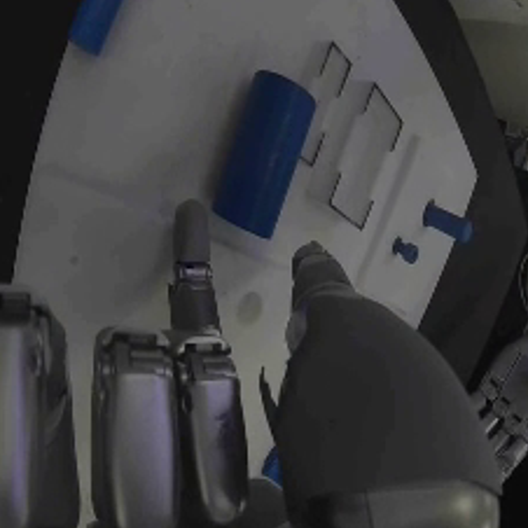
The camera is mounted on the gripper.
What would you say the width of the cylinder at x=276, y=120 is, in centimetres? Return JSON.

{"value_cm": 3.0}

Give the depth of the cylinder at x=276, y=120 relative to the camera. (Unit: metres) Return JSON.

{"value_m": 0.128}

